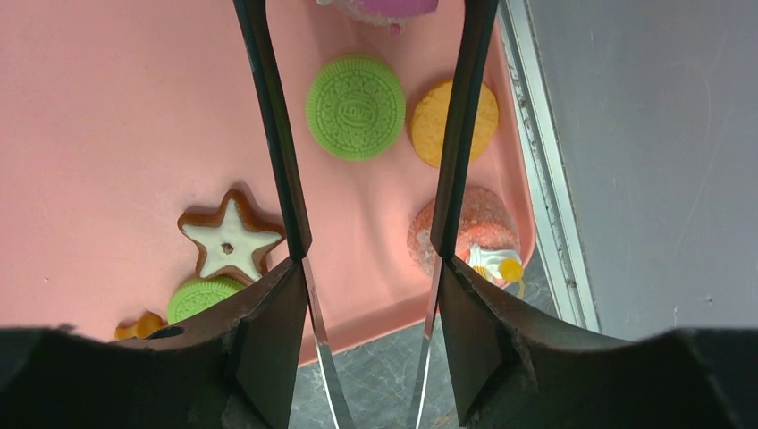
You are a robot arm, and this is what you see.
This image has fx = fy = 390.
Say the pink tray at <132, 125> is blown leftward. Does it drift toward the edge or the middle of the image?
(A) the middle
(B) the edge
B
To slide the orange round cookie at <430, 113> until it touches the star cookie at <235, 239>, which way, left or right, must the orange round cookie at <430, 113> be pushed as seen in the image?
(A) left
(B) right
A
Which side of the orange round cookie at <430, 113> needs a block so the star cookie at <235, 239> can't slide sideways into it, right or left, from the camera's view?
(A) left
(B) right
A
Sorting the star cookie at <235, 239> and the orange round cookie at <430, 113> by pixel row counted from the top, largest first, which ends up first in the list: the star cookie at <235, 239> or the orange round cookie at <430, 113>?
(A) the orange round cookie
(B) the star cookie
B
